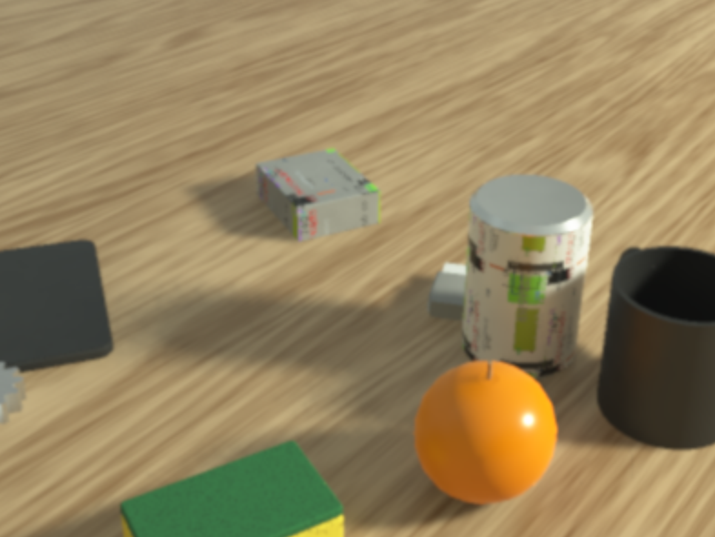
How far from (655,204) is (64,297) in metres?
0.457

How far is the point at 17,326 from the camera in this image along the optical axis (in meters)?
0.693

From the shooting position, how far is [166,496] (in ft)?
1.733

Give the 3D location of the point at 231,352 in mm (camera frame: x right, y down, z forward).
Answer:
(-77, 52, 680)

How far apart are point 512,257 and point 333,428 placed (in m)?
0.141

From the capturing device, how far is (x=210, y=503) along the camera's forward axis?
523mm

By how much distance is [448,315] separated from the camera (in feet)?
2.309

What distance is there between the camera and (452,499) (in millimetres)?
563

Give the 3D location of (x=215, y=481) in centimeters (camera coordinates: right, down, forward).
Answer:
(-6.8, 10.3, 53.6)

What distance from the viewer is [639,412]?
0.588 meters

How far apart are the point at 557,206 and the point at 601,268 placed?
16.6 centimetres

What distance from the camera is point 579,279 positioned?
0.622 meters

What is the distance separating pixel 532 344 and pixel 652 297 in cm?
8.1

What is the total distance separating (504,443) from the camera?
520mm

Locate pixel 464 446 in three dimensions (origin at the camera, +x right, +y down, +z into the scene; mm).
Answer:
(53, 88, 522)

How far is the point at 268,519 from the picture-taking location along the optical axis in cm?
51.2
